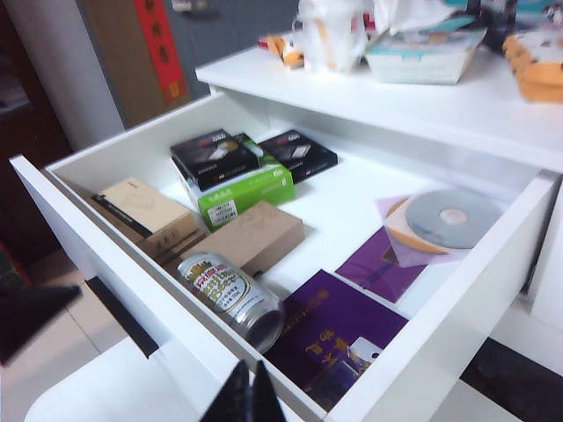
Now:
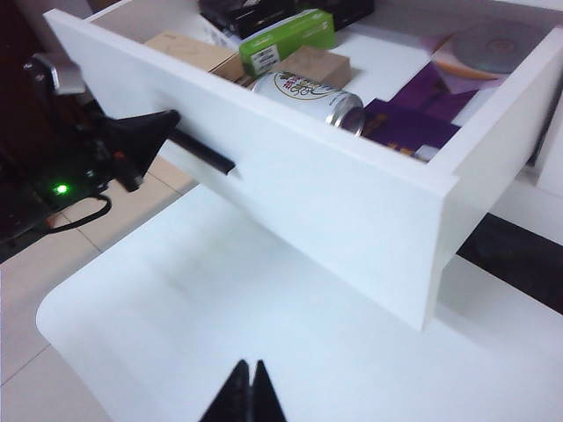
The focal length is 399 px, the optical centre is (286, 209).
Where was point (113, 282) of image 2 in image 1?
[109, 387]
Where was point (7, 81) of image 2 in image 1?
hidden
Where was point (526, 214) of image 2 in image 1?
[523, 340]
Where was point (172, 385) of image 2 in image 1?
out of view
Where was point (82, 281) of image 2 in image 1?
[77, 383]
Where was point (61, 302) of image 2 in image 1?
[53, 405]
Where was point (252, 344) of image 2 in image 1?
out of view
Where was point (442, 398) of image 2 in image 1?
out of view
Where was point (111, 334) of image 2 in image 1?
out of view
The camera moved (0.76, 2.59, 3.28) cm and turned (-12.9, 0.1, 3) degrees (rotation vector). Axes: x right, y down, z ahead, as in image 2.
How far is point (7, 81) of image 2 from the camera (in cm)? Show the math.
Match in image 1: hidden, so can't triangulate
Estimated depth ≈ 176.1 cm
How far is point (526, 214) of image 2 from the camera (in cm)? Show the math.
Match in image 1: (523, 340)
Lens distortion: small
With the camera's turn undone = (523, 340) rotated by (12.9, -0.1, -3) degrees = (516, 234)
Parallax in y = 234 - 214 = 20 px
Pixels from centre = 234 - 209 = 25 px
Depth = (focal length * move down - pixels from centre * move ahead) / parallax = (399 * 2.59 - 25 * 3.28) / 20 = (1033.41 - 82) / 20 = 951.41 / 20 = 47.6 cm
